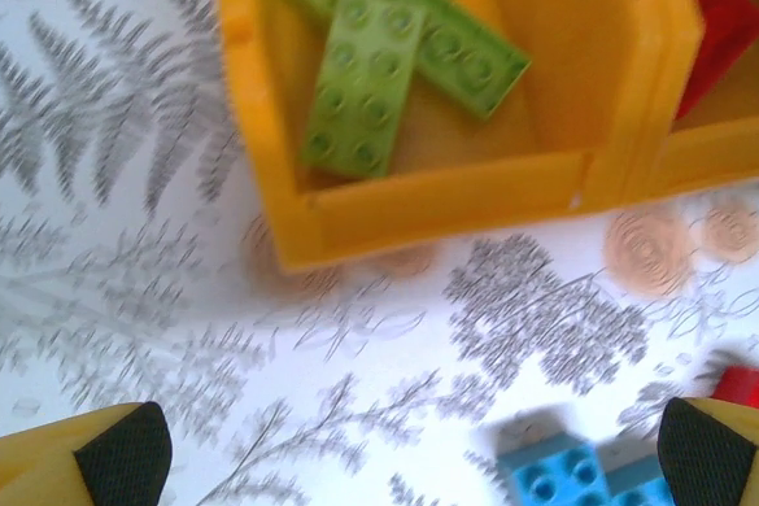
Would cropping away the left half of the photo leave the small red studded plastic brick at (733, 21) in it? Return JSON. Answer: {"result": "yes"}
Which side of the gripper, right or left, faces away from the small red studded plastic brick at (733, 21) in the camera image? Return JSON. Answer: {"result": "left"}
If this photo were printed and then turned round through a half circle, which side would the orange-yellow bin at (598, 1) be on, right or left? Return JSON. Answer: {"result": "left"}
Is the red lego at (745, 387) closest to the left or right edge of the photo? Return JSON. Answer: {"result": "right"}
To drag the lime green plastic brick at (374, 43) away from the red lego at (745, 387), should I pull it rightward in the picture? Return JSON. Answer: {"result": "no"}
